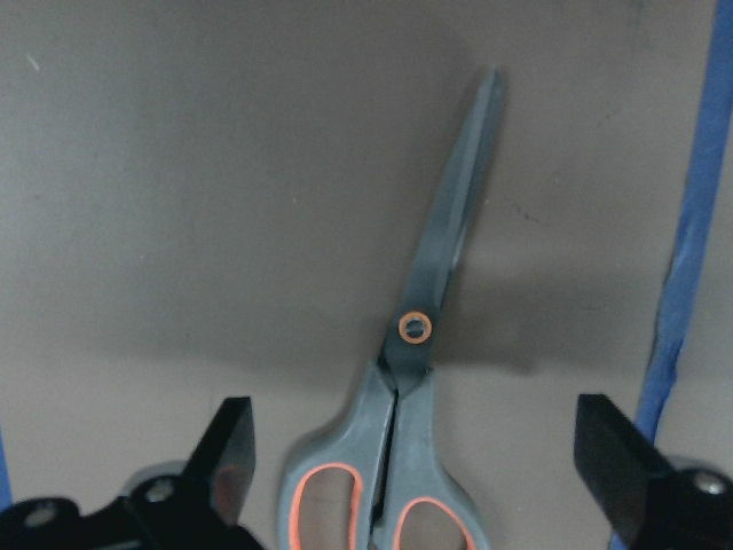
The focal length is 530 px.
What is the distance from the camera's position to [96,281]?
18.8 cm

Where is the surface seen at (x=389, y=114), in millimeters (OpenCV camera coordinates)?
(6, -51, 169)

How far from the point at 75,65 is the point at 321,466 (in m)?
0.159

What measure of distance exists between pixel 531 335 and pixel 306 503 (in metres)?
0.105

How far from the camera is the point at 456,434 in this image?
7.45 inches

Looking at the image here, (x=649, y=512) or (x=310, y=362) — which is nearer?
(x=649, y=512)

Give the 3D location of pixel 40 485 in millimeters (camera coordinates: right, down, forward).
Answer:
(-127, 81, 202)

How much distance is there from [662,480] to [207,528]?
3.23 inches

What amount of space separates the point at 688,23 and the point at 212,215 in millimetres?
159

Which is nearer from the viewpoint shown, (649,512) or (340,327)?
(649,512)

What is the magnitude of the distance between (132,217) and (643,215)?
0.170 meters

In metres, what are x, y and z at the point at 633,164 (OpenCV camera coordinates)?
(0.083, -0.035, 0.167)

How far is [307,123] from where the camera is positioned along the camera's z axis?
17.1 cm

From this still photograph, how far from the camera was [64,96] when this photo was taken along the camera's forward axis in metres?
0.174

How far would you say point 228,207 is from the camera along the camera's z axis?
0.181 metres

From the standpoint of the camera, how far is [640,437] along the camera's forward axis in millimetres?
112

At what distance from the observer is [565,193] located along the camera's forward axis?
0.554 ft

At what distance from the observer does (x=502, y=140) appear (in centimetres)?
16.5

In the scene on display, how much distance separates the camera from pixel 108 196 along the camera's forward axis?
0.181 metres

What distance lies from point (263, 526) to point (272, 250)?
10.9 centimetres
